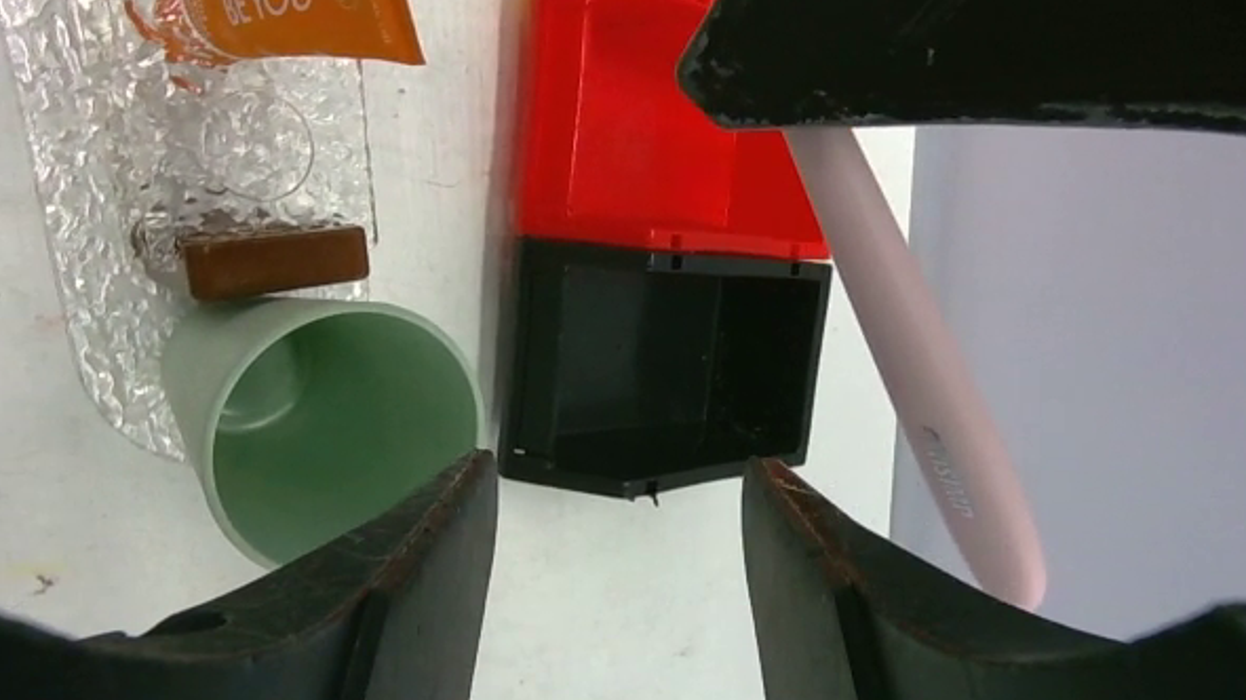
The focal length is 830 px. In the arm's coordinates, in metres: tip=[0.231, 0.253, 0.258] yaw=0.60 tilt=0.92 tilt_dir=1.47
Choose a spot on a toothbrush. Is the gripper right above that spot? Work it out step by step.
Toothbrush: pixel (943, 416)
Where the gripper would land: (213, 307)
Error right in the picture ≈ 0.030 m
Error up in the picture ≈ 0.014 m (measured in the arm's xy plane; from this camera angle, the point appears below the landing spot)
Picture right, in the arm's axes = (cos(yaw), sin(yaw)) = (cos(0.60), sin(0.60)) = (0.825, 0.565)
Picture up, in the arm's axes = (-sin(yaw), cos(yaw)) = (-0.565, 0.825)
Move = error right × picture right + error up × picture up = 0.030 × (0.825, 0.565) + 0.014 × (-0.565, 0.825) = (0.017, 0.028) m
Target = tip + move = (0.231, 0.253) + (0.017, 0.028) = (0.248, 0.281) m
Length of the move = √(0.017² + 0.028²) = 0.033 m
Lined up (within 0.02 m)? 0.033 ≥ 0.02, so no
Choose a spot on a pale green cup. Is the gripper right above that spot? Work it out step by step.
Pale green cup: pixel (321, 410)
Where the gripper would land: (213, 307)
Error right in the picture ≈ 0.031 m
Error up in the picture ≈ -0.043 m
Picture right, in the arm's axes = (cos(yaw), sin(yaw)) = (cos(0.60), sin(0.60)) = (0.825, 0.565)
Picture up, in the arm's axes = (-sin(yaw), cos(yaw)) = (-0.565, 0.825)
Move = error right × picture right + error up × picture up = 0.031 × (0.825, 0.565) + (-0.043) × (-0.565, 0.825) = (0.050, -0.018) m
Target = tip + move = (0.231, 0.253) + (0.050, -0.018) = (0.281, 0.235) m
Length of the move = √(0.050² + (-0.018)²) = 0.053 m
Lined up (within 0.02 m)? 0.053 ≥ 0.02, so no
